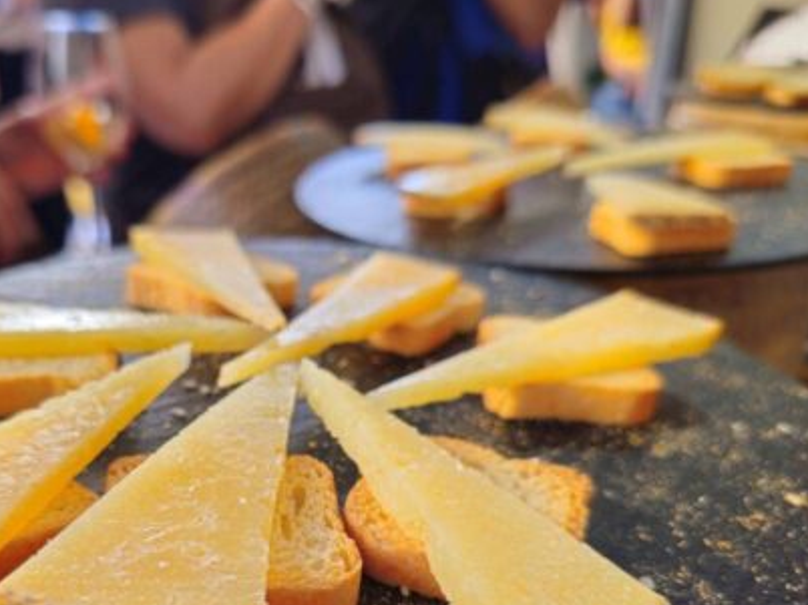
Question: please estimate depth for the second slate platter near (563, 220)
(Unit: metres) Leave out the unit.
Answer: 0.853

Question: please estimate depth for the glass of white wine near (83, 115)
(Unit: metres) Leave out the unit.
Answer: 1.096

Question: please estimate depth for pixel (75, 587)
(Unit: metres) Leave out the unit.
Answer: 0.504

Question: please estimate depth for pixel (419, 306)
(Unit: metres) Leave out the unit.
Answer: 0.681

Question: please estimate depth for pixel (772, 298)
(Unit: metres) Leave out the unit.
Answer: 0.829

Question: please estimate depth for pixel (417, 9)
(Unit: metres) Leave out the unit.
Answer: 1.427

